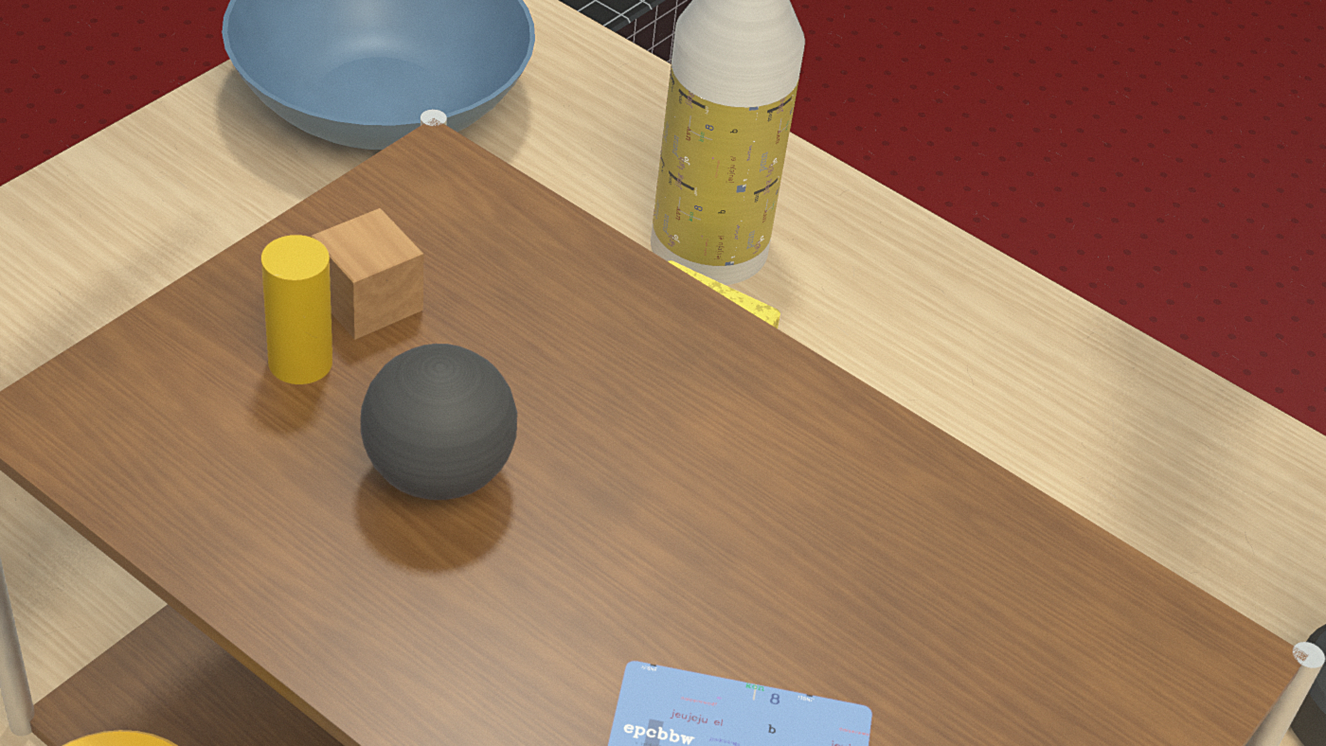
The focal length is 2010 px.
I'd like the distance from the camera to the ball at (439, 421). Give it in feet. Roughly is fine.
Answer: 2 feet.
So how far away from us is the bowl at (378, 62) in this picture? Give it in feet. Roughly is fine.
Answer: 4 feet.
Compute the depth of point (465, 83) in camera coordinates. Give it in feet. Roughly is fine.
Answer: 4 feet.
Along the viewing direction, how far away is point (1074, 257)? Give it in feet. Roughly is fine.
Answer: 8 feet.
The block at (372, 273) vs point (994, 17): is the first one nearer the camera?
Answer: Yep.
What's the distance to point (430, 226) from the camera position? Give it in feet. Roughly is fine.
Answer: 3 feet.
